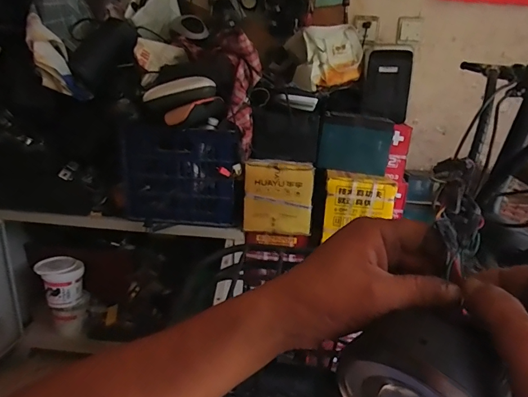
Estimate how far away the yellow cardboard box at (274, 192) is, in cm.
110.6
